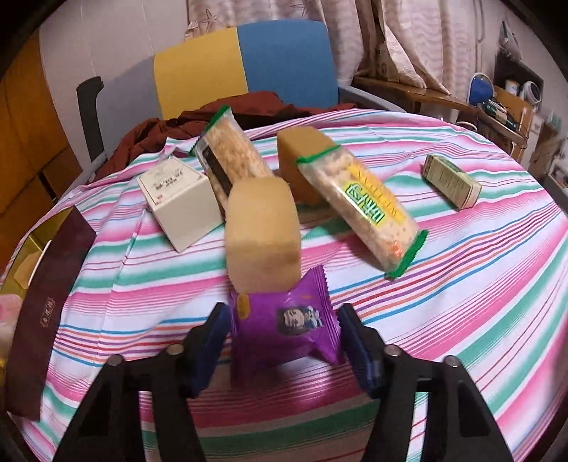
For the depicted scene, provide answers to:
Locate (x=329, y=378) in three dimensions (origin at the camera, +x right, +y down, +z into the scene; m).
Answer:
(0.025, 0.068, 0.100)

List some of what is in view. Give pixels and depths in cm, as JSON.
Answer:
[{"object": "purple snack packet", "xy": [284, 327], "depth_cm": 9.6}, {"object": "small green box", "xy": [452, 181], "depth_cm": 17.1}, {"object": "yellow sponge", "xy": [261, 232], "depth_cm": 9.4}, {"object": "white box", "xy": [177, 202], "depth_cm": 15.0}]

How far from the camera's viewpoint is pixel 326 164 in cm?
14.5

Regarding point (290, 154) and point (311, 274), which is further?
point (290, 154)

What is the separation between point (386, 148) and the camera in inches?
10.48

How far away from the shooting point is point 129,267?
6.57 inches

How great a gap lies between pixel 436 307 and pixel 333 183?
0.109m

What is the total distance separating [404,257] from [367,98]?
2.201 ft

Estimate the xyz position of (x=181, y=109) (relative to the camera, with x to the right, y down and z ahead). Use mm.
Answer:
(-414, -573, 691)

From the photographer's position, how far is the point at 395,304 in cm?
12.3

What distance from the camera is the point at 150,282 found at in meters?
0.155

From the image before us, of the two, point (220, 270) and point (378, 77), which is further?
point (378, 77)

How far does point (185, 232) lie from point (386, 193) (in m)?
0.162

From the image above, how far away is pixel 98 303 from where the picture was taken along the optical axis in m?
0.143

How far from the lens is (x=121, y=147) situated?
429 millimetres

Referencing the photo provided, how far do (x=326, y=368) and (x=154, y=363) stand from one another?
85 millimetres

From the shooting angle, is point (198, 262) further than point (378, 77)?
No

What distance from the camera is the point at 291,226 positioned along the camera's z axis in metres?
0.098
